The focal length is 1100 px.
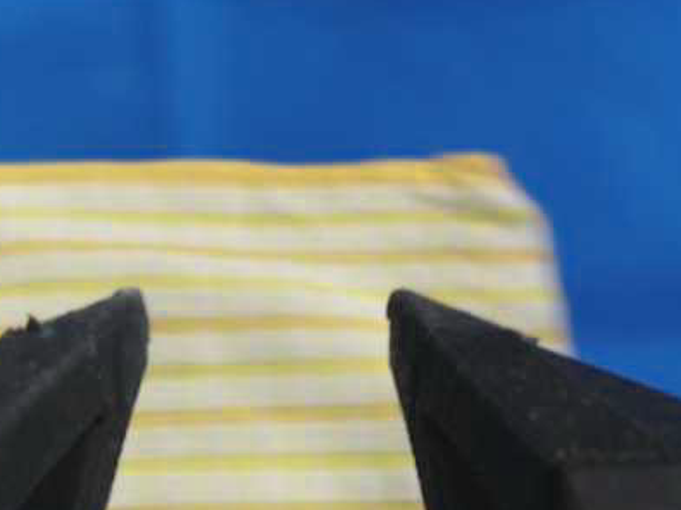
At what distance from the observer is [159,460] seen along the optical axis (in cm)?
29.4

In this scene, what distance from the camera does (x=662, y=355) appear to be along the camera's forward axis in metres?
0.33

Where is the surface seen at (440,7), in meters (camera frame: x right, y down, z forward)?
(0.033, -0.082, 0.368)

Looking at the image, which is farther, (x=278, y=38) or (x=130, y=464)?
(x=278, y=38)

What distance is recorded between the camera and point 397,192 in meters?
0.34

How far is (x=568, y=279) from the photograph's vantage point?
1.108 feet

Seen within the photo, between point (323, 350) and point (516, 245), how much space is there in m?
0.07

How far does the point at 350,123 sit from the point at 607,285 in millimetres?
93

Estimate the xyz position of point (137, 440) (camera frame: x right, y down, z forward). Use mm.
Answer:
(-55, 51, 295)

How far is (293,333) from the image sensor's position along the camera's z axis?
1.028 ft

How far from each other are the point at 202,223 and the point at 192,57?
60 mm

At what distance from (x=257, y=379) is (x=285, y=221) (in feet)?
0.17

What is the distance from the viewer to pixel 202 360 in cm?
30.7

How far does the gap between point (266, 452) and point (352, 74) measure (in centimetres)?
12.8

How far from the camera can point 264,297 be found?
1.041ft

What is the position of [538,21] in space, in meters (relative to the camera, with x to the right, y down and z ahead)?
(0.065, -0.077, 0.370)

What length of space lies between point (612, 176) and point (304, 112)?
0.325 ft

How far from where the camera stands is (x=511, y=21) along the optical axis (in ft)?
1.21

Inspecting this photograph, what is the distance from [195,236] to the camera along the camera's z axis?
0.32m
